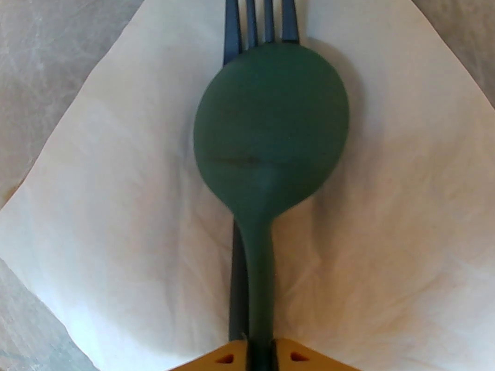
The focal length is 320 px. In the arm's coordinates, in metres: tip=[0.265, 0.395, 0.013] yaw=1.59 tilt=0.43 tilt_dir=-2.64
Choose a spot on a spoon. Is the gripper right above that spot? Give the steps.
Spoon: pixel (271, 127)
Going straight down, the gripper lands at: (266, 333)
Gap right in the image ≈ 0.003 m
Gap up in the image ≈ 0.065 m
Image right, in the arm's axes = (cos(yaw), sin(yaw)) = (cos(1.59), sin(1.59)) = (-0.019, 1.000)
Image up, in the arm's axes = (-sin(yaw), cos(yaw)) = (-1.000, -0.019)
Move = gap right × image right + gap up × image up = 0.003 × (-0.019, 1.000) + 0.065 × (-1.000, -0.019) = (-0.065, 0.002) m
New position = tip + move = (0.265, 0.395) + (-0.065, 0.002) = (0.200, 0.397) m
Distance to move = √((-0.065)² + 0.002²) = 0.065 m
Lined up (within 0.02 m)? 0.065 ≥ 0.02, so no
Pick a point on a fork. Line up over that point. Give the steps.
Fork: pixel (251, 9)
Going straight down, the gripper lands at: (266, 333)
Gap right in the image ≈ -0.003 m
Gap up in the image ≈ 0.103 m
Image right, in the arm's axes = (cos(yaw), sin(yaw)) = (cos(1.59), sin(1.59)) = (-0.019, 1.000)
Image up, in the arm's axes = (-sin(yaw), cos(yaw)) = (-1.000, -0.019)
Move = gap right × image right + gap up × image up = -0.003 × (-0.019, 1.000) + 0.103 × (-1.000, -0.019) = (-0.103, -0.005) m
New position = tip + move = (0.265, 0.395) + (-0.103, -0.005) = (0.162, 0.390) m
Distance to move = √((-0.103)² + (-0.005)²) = 0.103 m
Lined up already (within 0.02 m)? 0.103 ≥ 0.02, so no
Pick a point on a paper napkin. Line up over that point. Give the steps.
Paper napkin: pixel (418, 211)
Going straight down, the gripper lands at: (266, 333)
Gap right in the image ≈ 0.045 m
Gap up in the image ≈ 0.043 m
Image right, in the arm's axes = (cos(yaw), sin(yaw)) = (cos(1.59), sin(1.59)) = (-0.019, 1.000)
Image up, in the arm's axes = (-sin(yaw), cos(yaw)) = (-1.000, -0.019)
Move = gap right × image right + gap up × image up = 0.045 × (-0.019, 1.000) + 0.043 × (-1.000, -0.019) = (-0.044, 0.044) m
New position = tip + move = (0.265, 0.395) + (-0.044, 0.044) = (0.221, 0.439) m
Distance to move = √((-0.044)² + 0.044²) = 0.062 m
Lined up already (within 0.02 m)? 0.062 ≥ 0.02, so no
